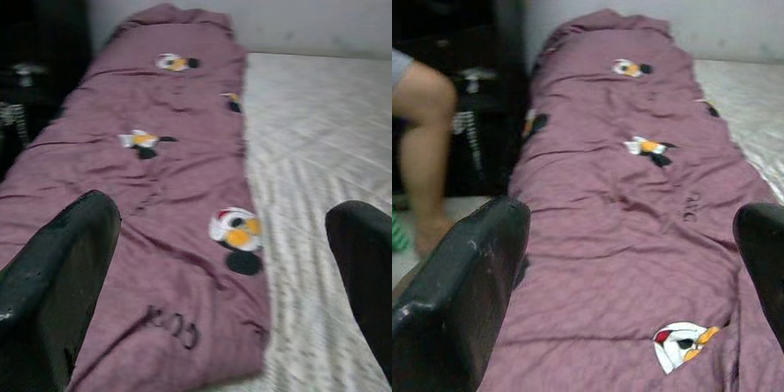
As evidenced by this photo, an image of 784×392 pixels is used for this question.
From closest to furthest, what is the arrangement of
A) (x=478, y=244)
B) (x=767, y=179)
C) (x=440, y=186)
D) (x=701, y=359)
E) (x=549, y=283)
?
(x=478, y=244)
(x=701, y=359)
(x=549, y=283)
(x=767, y=179)
(x=440, y=186)

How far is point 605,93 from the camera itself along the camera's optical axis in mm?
932

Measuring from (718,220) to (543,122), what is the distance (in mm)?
487

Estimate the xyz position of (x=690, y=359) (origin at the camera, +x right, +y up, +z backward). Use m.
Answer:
(0.118, -0.188, -0.375)

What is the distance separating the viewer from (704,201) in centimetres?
59.8

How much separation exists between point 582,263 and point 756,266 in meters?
0.417

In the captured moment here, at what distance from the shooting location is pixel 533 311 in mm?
434

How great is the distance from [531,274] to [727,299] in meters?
0.273

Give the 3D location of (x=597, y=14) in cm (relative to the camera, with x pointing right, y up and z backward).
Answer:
(3.5, 66.6, -121.8)

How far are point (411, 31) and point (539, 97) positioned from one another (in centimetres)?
39.4

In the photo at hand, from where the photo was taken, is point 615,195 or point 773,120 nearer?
point 615,195

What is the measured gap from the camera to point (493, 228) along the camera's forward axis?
0.077 m

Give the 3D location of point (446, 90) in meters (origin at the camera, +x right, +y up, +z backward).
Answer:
(-0.344, 0.257, -0.842)

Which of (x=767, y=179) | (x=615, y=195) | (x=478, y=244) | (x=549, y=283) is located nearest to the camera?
(x=478, y=244)

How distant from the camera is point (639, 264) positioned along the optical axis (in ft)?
1.609

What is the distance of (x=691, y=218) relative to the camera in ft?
1.857

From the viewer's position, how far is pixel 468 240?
0.228 feet

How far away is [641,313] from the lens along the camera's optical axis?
425 millimetres

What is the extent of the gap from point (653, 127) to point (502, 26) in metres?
0.549

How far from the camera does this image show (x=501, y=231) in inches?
3.14

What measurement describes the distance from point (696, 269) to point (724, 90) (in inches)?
32.24

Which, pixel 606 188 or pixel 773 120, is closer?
pixel 606 188

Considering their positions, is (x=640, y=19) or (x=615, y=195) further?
(x=640, y=19)
